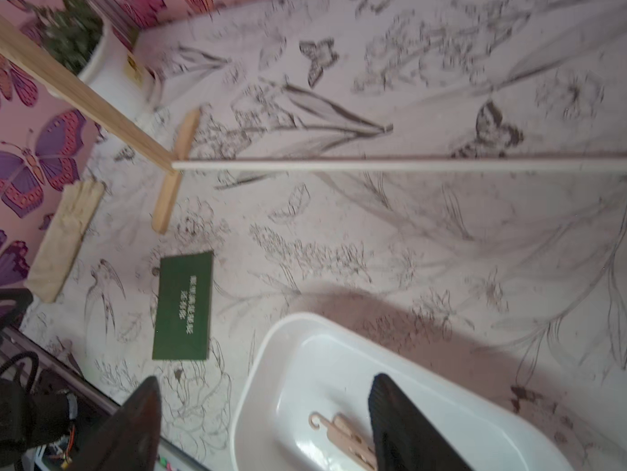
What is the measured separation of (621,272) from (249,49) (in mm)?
559

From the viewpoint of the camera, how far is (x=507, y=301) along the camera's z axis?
322mm

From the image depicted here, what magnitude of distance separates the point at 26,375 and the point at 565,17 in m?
0.925

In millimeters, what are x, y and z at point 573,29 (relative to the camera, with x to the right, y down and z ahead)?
(276, -210, 371)

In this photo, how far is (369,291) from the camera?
0.359m

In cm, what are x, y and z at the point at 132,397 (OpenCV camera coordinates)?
(-5.0, 4.1, 7.8)

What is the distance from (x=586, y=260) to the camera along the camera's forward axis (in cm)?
31.3

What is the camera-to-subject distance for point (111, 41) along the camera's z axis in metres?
0.476

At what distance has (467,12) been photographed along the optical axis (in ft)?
1.365

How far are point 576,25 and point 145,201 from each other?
2.057ft

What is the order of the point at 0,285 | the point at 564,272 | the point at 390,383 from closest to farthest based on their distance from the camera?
the point at 390,383, the point at 564,272, the point at 0,285

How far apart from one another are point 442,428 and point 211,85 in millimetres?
578

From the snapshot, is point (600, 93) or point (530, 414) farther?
point (600, 93)

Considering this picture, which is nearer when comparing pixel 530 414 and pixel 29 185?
pixel 530 414

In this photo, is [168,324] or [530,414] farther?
[168,324]

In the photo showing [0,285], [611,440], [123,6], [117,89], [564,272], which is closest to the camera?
[611,440]

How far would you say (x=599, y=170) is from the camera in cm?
31.1

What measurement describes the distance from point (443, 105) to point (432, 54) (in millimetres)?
78

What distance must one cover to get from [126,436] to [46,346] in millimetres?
640

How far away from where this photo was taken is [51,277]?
53.9 centimetres

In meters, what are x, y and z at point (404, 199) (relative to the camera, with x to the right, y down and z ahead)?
(0.101, -0.041, 0.376)

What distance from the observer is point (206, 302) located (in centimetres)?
41.7

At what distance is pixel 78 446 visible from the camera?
405 mm
